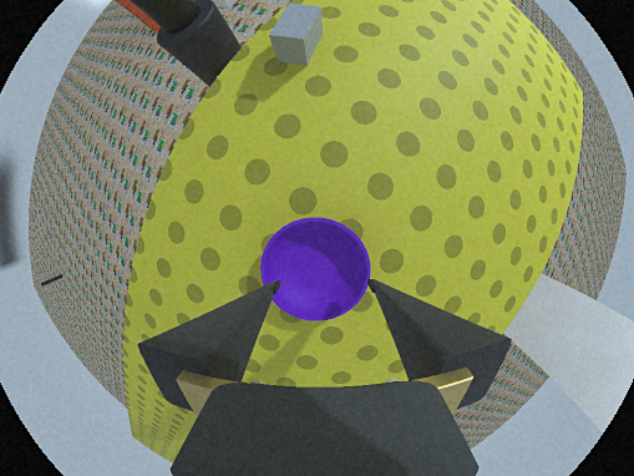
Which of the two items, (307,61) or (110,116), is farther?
(110,116)

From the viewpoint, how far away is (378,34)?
15.5cm

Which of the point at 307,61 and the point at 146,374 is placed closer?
the point at 307,61

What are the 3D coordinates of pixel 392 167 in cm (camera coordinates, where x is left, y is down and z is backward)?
(-7.1, -6.5, -18.5)

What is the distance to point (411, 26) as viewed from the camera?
5.86 inches

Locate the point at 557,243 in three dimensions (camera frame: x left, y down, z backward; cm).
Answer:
(-219.8, 5.1, -108.4)

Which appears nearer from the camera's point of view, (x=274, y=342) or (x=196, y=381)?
(x=196, y=381)

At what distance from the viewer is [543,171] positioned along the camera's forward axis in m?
0.172

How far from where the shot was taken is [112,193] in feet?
3.715

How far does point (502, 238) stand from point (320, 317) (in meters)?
0.232

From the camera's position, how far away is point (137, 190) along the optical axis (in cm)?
112.3

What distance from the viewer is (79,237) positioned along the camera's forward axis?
1224mm

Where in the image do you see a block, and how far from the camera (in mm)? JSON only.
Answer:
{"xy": [297, 34], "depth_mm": 123}

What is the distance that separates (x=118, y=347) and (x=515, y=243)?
3.003m

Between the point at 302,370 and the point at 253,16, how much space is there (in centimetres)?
183.8

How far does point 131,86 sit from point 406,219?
212.6 cm

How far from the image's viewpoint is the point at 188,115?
3.366ft

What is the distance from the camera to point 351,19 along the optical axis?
15.2cm

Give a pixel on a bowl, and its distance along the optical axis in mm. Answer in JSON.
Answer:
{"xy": [317, 268], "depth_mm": 202}
